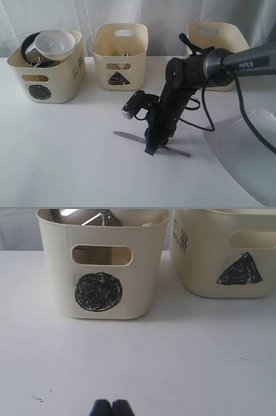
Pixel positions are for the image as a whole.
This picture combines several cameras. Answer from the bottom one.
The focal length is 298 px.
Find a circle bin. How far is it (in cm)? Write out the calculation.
Position in the image: (102, 300)
Endpoints: (46, 263), (158, 265)
Span in pixels = √((158 - 46)² + (265 - 263)²) = 112 px
True span ≈ 15.1 cm
Distance from the camera = focal length × true span / span in pixels = 298 × 15.1 / 112 = 40.2 cm
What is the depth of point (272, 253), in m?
0.446
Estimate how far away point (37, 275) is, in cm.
58.6
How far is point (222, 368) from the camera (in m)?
0.375
